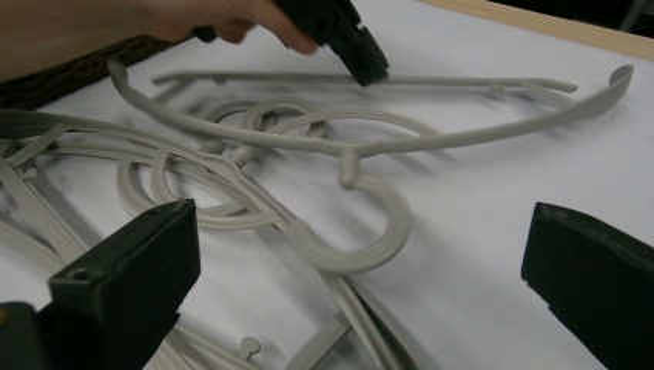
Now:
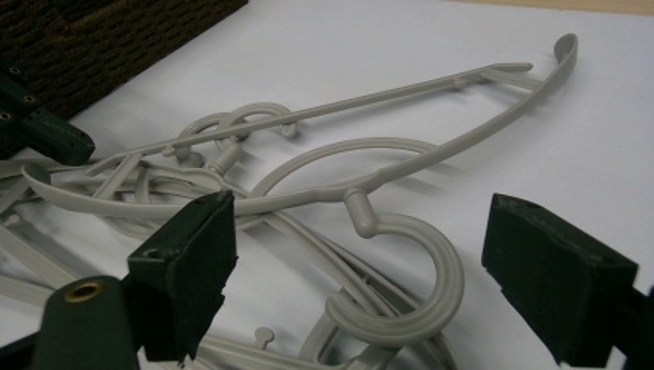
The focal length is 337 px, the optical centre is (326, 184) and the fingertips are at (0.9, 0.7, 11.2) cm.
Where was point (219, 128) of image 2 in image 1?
[247, 117]
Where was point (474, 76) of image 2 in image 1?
[514, 84]
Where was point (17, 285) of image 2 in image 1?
[19, 238]
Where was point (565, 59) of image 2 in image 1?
[615, 84]
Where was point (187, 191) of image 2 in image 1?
[201, 176]
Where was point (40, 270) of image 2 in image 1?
[42, 226]
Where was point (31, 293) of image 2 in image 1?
[31, 248]
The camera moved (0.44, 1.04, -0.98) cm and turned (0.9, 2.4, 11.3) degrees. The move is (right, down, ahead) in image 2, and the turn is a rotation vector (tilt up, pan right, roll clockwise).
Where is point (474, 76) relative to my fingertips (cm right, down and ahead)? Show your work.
Match in image 1: (514, 84)
Lens distortion: too large to triangulate
Depth ≈ 28.0 cm
Right of the camera ≈ 12.4 cm
Down from the camera ≈ -9.1 cm
Offset = (right, down, depth) − fingertips = (12.4, -9.1, 28.0) − (0.9, 0.7, 11.2) = (11.5, -9.8, 16.8) cm
If I closed now, would that point be between the fingertips? no
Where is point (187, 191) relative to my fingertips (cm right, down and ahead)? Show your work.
Match in image 1: (201, 176)
Lens distortion: small
Without the rotation = (201, 176) rotated by (-0.9, -2.4, -11.3) degrees = (186, 208)
Parallax in y = 208 − 191 = 17 px
Pixels from centre = 208 − 184 = 24 px
Depth = (focal length × move down − pixels from centre × move ahead) ÷ parallax = (337 × 1.04 − 24 × (-0.98)) ÷ 17 = (350.48 − (-23.52)) ÷ 17 = 374 ÷ 17 = 22.0 cm
Right of the camera = (x − centre x) × depth ÷ focal length = (187 − 326) × 22.0 ÷ 337 = -9.1 cm
Down from the camera = (y − centre y) × depth ÷ focal length = (191 − 184) × 22.0 ÷ 337 = 0.5 cm
Offset = (right, down, depth) − fingertips = (-9.1, 0.5, 22.0) − (0.9, 0.7, 11.2) = (-10.0, -0.2, 10.8) cm
If I closed now, would that point be between the fingertips? no
